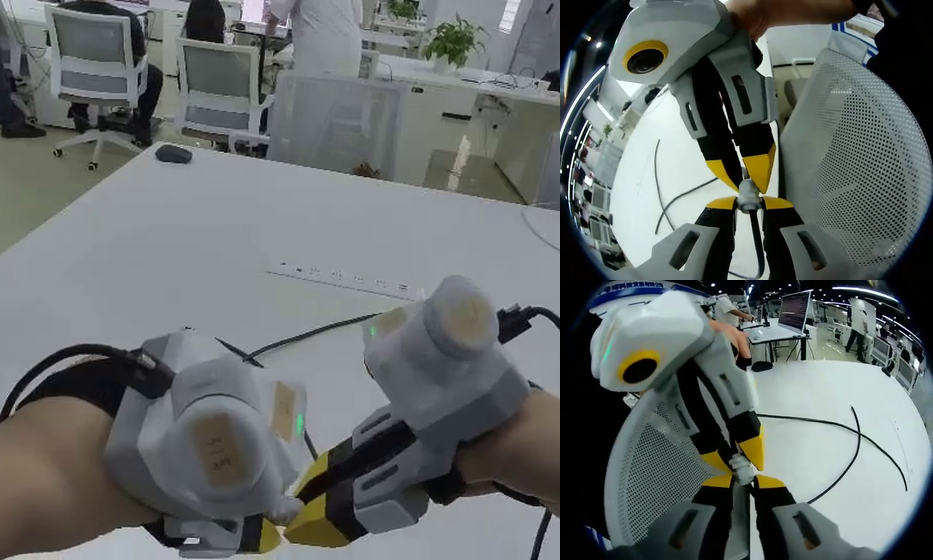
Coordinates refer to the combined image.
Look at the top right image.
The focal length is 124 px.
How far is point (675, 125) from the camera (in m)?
0.494
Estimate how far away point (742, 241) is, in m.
0.196
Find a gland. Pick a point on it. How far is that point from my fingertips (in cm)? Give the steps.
Where the fingertips would meet: at (752, 199), depth ~ 11.6 cm
Gland: at (748, 195), depth ~ 9.9 cm
Ahead = object depth - fingertip depth = 9.9 - 11.6 = -1.7 cm
Right of the fingertips ~ -0.4 cm
Down from the fingertips ~ -1.2 cm
Straight-line distance = sqrt(ahead**2 + right**2 + down**2) = sqrt((-1.7)**2 + (-0.4)**2 + (-1.2)**2) = 2.1 cm
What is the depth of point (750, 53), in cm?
5.9
